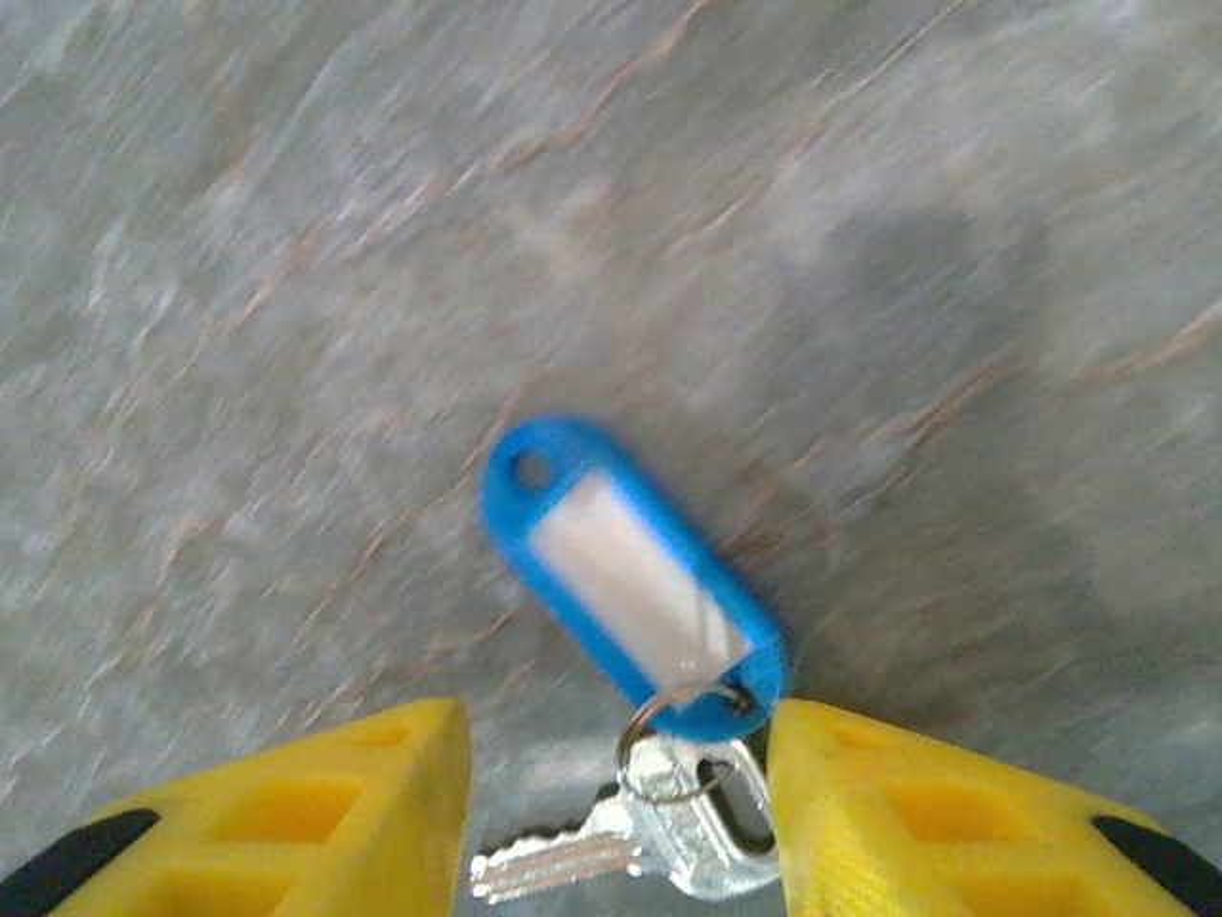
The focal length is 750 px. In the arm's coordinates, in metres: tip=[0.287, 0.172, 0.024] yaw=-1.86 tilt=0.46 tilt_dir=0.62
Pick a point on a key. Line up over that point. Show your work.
Key: pixel (678, 849)
Spot straight below the gripper: (637, 711)
Offset right in the image: about 0.006 m
Offset up in the image: about -0.020 m
Image right, in the arm's axes = (cos(yaw), sin(yaw)) = (cos(-1.86), sin(-1.86)) = (-0.285, -0.958)
Image up, in the arm's axes = (-sin(yaw), cos(yaw)) = (0.958, -0.285)
Move = offset right * image right + offset up * image up = 0.006 * (-0.285, -0.958) + (-0.020) * (0.958, -0.285) = (-0.021, 0.000) m
Goal = tip + move = (0.287, 0.172) + (-0.021, 0.000) = (0.266, 0.172) m
Distance to move = sqrt((-0.021)^2 + 0.000^2) = 0.021 m
Lined up already (within 0.02 m)? 0.021 >= 0.02, so no
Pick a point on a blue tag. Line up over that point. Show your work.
Blue tag: pixel (631, 574)
Spot straight below the gripper: (637, 711)
Offset right in the image: about -0.001 m
Offset up in the image: about 0.018 m
Image right, in the arm's axes = (cos(yaw), sin(yaw)) = (cos(-1.86), sin(-1.86)) = (-0.285, -0.958)
Image up, in the arm's axes = (-sin(yaw), cos(yaw)) = (0.958, -0.285)
Move = offset right * image right + offset up * image up = -0.001 * (-0.285, -0.958) + 0.018 * (0.958, -0.285) = (0.018, -0.004) m
Goal = tip + move = (0.287, 0.172) + (0.018, -0.004) = (0.305, 0.168) m
Distance to move = sqrt(0.018^2 + (-0.004)^2) = 0.018 m
Lined up already (within 0.02 m)? 0.018 < 0.02, so yes
